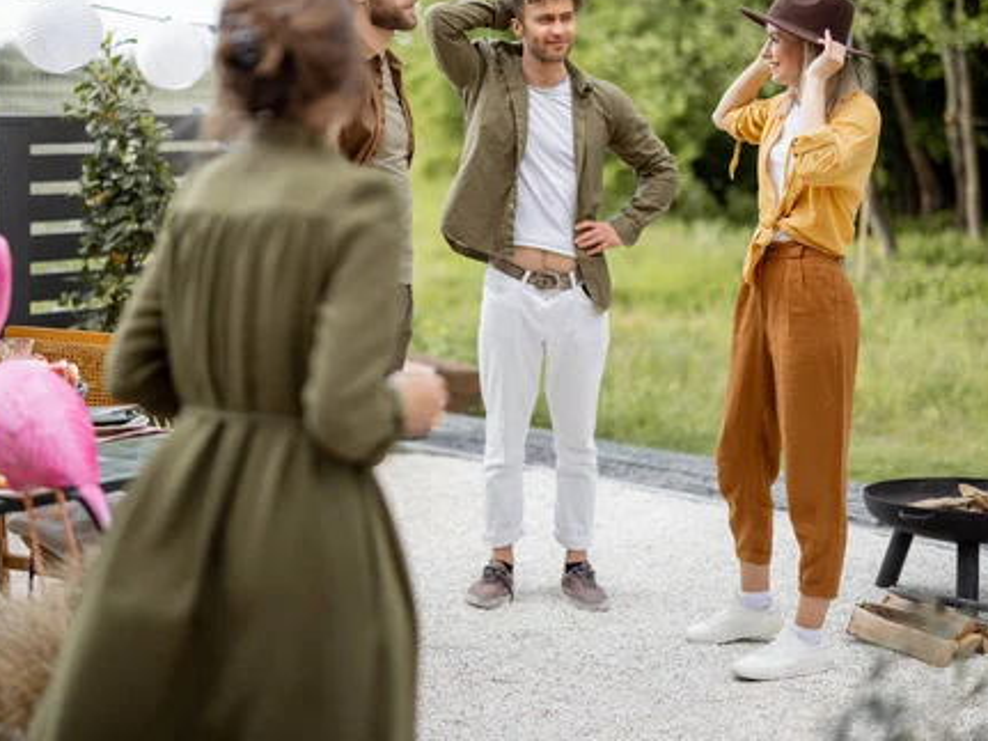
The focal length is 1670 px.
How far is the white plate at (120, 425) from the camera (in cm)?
444.9
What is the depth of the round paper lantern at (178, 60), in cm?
667.2
